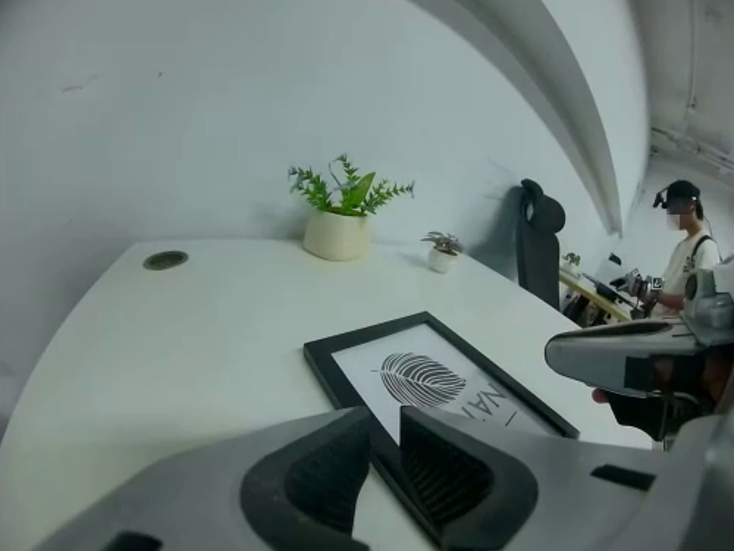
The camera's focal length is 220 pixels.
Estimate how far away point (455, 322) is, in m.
0.287
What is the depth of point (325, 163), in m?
0.390
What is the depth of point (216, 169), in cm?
29.7
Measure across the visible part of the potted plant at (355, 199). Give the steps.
Real size ≈ 17.7 cm
Opposite edges: (345, 154), (366, 250)
Size in the image = √((366 − 345)² + (250 − 154)²) = 98 px
